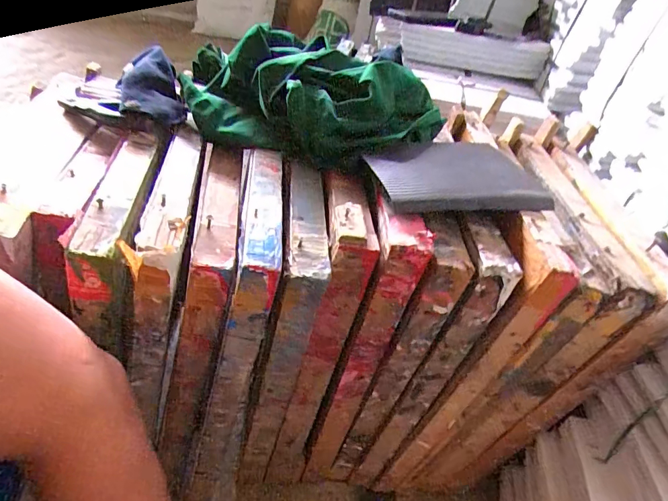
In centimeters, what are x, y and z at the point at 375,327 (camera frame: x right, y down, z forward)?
(4.3, 7.9, 42.7)

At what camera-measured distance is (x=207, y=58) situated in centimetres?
57.4

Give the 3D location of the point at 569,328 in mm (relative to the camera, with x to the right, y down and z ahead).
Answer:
(224, 74, 395)

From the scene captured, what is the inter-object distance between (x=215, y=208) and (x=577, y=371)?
411 millimetres

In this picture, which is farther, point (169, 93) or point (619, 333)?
point (169, 93)

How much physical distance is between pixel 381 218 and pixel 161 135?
0.277 meters

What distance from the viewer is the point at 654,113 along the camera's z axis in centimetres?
47.2

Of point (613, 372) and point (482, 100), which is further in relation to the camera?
point (482, 100)

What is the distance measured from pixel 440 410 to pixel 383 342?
12.9 cm

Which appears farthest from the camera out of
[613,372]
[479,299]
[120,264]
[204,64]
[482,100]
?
[482,100]

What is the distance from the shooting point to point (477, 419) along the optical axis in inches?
19.65

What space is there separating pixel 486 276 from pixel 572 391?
0.678ft

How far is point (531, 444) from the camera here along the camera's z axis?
1.738ft

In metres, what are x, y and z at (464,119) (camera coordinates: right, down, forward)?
(0.192, -0.193, 0.614)

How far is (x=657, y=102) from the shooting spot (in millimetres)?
472

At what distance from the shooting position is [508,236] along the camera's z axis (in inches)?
16.45

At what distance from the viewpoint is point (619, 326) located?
39.2 centimetres

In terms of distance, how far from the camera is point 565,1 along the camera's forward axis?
0.739 meters

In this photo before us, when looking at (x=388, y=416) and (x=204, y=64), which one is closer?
(x=388, y=416)

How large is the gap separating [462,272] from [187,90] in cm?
39.7

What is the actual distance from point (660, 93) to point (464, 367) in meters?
0.379

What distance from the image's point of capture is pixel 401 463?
1.868ft

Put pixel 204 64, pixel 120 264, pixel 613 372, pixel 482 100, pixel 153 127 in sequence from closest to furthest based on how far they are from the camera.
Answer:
pixel 120 264 → pixel 613 372 → pixel 153 127 → pixel 204 64 → pixel 482 100
